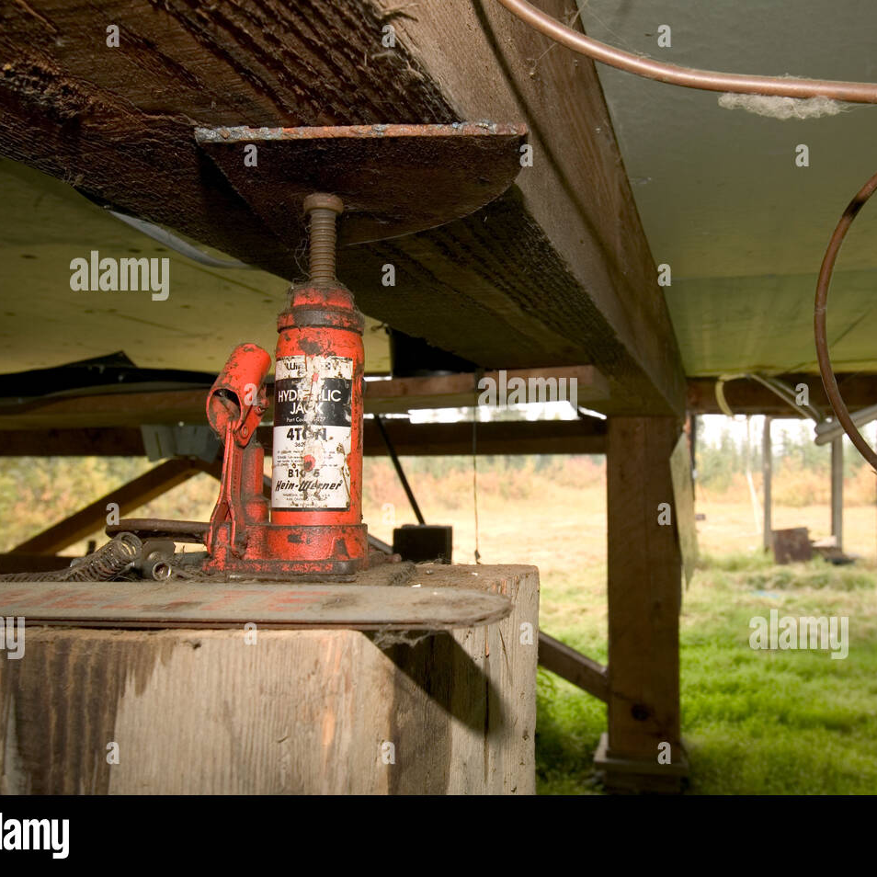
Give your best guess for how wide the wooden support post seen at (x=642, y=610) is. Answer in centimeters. 13.8
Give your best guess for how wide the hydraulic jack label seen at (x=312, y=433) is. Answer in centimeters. 4.9
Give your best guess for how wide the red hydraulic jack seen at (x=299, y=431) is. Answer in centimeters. 9.7
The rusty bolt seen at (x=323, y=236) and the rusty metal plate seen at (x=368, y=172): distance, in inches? 2.7
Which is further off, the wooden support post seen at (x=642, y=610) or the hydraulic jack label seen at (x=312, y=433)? wooden support post
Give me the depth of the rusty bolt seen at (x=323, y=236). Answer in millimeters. 501
